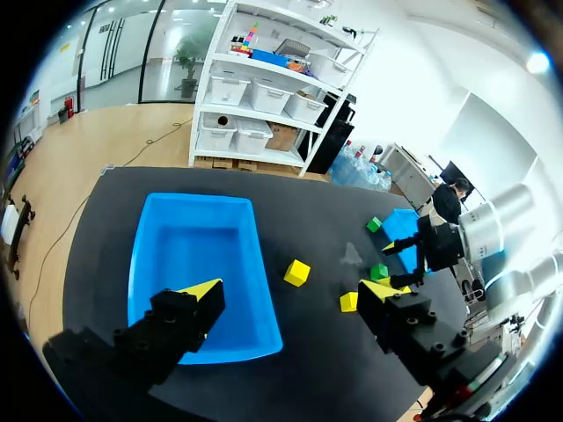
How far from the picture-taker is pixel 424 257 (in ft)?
0.893

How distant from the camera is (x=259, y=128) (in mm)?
1430

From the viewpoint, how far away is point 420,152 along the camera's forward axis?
282.9 cm

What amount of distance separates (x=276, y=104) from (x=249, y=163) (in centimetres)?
62.5

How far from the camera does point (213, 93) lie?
1.047m

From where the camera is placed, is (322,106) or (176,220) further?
(322,106)

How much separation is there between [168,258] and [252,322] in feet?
0.524

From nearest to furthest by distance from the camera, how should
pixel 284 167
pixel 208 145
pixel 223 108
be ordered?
pixel 223 108
pixel 208 145
pixel 284 167

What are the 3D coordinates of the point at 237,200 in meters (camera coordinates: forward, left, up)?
(0.283, 0.083, 0.024)

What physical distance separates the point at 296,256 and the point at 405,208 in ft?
2.214

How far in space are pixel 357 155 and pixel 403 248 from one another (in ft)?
5.657

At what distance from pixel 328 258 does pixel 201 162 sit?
1479mm

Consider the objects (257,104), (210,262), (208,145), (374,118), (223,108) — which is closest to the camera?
(210,262)

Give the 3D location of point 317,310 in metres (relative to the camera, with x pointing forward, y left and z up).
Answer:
(0.284, -0.046, -0.163)

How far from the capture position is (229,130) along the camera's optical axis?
1.267 m

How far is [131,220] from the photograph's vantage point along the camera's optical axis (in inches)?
9.43

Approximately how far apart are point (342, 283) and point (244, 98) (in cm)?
161.7

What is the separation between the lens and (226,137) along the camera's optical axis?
4.366 feet

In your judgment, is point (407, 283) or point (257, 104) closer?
point (407, 283)

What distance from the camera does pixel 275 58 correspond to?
0.973 m

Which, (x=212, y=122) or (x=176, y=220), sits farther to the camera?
(x=212, y=122)

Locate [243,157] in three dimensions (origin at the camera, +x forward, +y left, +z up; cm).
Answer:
(152.4, 40.7, 49.8)

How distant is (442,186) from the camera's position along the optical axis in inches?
61.51
